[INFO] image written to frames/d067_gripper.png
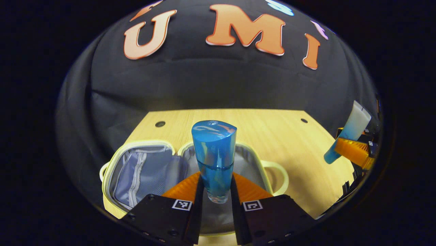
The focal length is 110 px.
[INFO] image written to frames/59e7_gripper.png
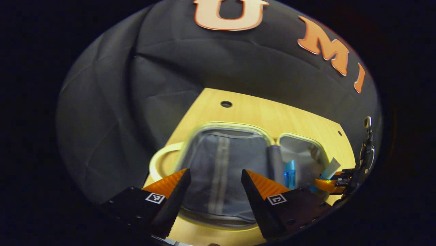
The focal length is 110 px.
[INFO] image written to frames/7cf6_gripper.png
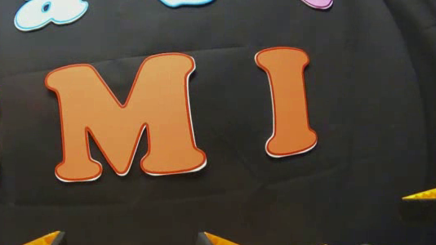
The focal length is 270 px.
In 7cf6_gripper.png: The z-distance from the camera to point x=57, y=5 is 58.3 cm.
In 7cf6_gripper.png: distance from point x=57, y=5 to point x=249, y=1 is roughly 58.0 cm
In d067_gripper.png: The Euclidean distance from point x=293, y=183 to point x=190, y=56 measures 68.4 cm.
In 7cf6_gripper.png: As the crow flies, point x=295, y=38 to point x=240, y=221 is 63.5 cm.
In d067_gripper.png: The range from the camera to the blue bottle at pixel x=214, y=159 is 8.4 cm.
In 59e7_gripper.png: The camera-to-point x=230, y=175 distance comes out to 22.2 cm.
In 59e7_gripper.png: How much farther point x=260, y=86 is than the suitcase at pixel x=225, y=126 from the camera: 18.4 cm.
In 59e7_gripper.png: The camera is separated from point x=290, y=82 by 40.8 cm.
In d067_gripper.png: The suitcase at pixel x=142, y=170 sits 25.6 cm from the camera.
